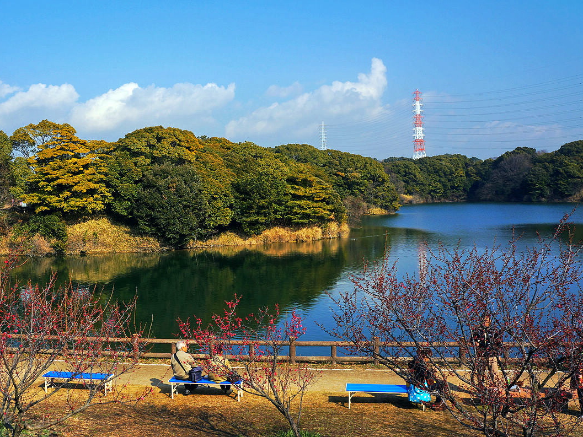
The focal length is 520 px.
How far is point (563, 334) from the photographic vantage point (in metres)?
6.97

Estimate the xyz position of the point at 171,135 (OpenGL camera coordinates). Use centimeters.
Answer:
(-952, 659, -4086)

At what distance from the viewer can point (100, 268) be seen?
97.8 ft

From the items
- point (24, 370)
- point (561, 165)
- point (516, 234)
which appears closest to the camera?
point (24, 370)

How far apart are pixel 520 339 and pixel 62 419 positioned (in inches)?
263

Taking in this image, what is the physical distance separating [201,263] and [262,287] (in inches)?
349

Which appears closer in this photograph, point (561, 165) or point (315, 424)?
point (315, 424)

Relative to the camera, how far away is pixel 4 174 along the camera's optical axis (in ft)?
116

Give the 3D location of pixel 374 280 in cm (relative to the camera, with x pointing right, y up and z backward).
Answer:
(126, -95, -789)

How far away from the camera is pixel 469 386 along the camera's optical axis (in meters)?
9.88

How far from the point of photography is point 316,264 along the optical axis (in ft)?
101

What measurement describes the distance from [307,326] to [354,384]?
28.0ft

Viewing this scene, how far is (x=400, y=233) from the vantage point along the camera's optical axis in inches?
1783

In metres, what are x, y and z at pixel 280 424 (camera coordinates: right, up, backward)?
(-0.18, -3.31, -8.32)

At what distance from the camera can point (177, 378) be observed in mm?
9685

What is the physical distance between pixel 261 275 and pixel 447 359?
17.1m

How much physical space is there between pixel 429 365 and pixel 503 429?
1.15 m

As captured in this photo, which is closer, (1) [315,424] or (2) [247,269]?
(1) [315,424]

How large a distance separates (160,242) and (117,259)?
14.3 ft

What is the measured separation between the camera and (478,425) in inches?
234

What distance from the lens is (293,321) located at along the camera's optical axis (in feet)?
27.7

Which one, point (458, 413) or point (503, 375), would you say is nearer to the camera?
point (503, 375)

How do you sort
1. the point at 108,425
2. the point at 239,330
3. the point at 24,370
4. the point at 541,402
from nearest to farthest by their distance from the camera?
the point at 541,402 → the point at 108,425 → the point at 24,370 → the point at 239,330
